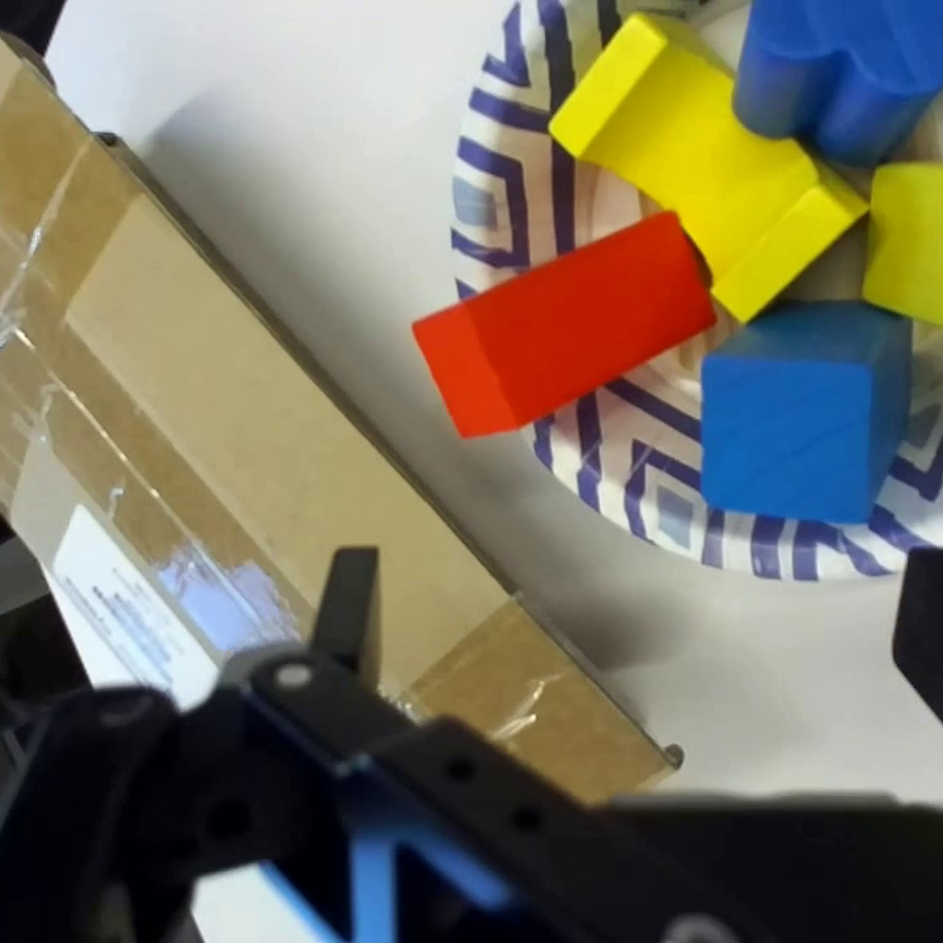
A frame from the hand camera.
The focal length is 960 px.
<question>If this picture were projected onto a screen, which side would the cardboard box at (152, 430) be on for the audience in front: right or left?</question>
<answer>left</answer>
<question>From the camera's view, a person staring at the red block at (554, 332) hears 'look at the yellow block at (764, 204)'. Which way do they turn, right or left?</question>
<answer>right</answer>
